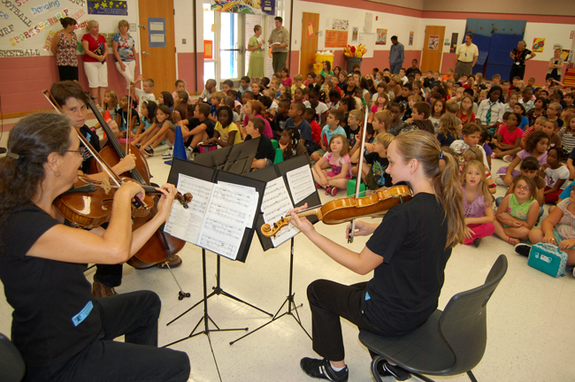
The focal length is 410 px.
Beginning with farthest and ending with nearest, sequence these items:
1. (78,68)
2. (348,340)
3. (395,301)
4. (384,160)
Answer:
(78,68)
(384,160)
(348,340)
(395,301)

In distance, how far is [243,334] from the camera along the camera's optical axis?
102 inches

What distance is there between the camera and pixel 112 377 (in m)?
1.56

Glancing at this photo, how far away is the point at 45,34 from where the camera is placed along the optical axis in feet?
23.2

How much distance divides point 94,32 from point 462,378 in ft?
26.3

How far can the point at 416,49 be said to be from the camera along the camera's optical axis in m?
18.0

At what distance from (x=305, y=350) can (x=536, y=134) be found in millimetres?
4096

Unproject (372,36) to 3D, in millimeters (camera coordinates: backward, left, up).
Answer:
(-15531, -3235, 5850)

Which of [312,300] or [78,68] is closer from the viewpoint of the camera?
[312,300]

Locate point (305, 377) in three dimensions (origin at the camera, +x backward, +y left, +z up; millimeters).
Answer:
(-2283, -101, -1037)

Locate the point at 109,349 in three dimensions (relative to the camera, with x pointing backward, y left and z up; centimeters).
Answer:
(-162, 71, -63)

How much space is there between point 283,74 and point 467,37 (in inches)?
229

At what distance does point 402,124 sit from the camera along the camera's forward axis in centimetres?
539

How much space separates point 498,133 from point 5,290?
22.5 feet

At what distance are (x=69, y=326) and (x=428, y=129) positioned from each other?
4491 mm

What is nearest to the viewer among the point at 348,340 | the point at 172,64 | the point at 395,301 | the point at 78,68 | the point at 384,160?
the point at 395,301

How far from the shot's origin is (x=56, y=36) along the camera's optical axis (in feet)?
23.6

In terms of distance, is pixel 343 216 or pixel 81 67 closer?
pixel 343 216

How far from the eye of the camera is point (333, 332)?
2.11 meters

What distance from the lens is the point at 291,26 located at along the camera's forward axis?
12008 mm

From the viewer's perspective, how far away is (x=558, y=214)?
363cm

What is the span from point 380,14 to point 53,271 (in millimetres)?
16384

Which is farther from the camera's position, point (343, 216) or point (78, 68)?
point (78, 68)
